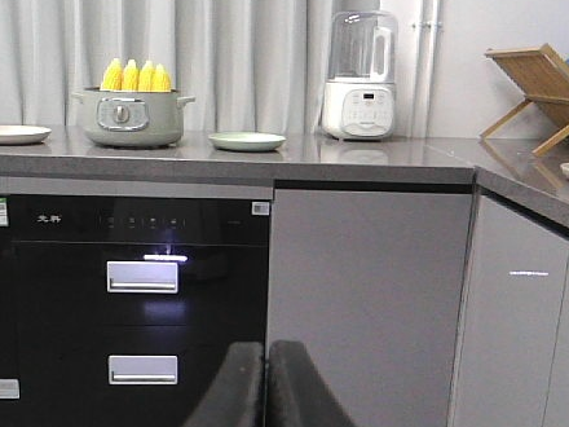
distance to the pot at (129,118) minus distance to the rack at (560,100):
-26 centimetres
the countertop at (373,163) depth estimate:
148 centimetres
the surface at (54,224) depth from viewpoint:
144 centimetres
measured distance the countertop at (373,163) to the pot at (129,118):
57 centimetres
